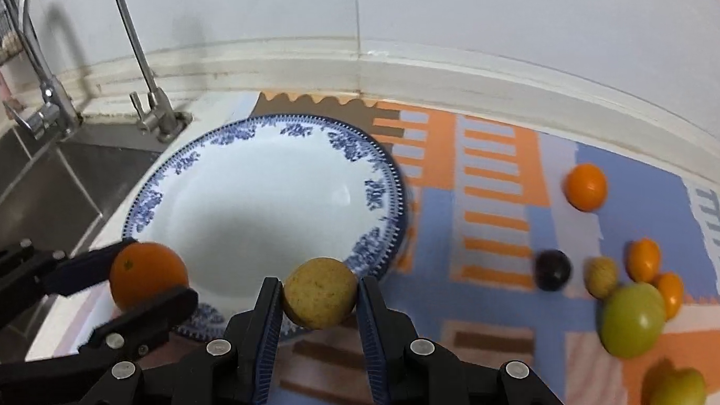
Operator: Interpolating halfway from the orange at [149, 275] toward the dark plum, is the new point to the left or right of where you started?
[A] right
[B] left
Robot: A
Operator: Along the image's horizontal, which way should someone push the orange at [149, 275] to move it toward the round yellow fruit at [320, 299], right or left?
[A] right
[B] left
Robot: A
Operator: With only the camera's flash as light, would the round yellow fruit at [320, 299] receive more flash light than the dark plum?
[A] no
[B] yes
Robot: B
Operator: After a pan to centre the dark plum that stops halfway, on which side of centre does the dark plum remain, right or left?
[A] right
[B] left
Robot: A
